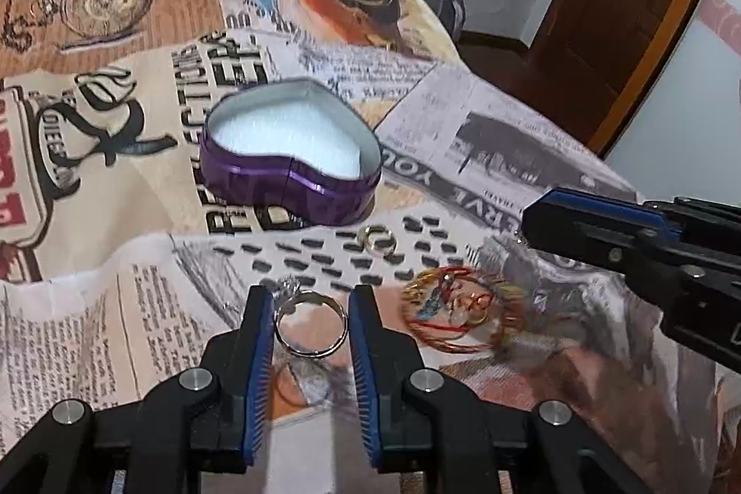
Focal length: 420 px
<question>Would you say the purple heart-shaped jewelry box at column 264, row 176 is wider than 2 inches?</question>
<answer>yes</answer>
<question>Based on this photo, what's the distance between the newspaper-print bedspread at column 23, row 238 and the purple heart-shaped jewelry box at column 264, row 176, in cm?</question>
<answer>around 14.1 centimetres</answer>
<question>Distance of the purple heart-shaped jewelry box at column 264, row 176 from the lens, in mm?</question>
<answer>around 216 millimetres</answer>
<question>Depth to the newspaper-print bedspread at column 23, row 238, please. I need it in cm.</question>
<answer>around 19.3 centimetres</answer>
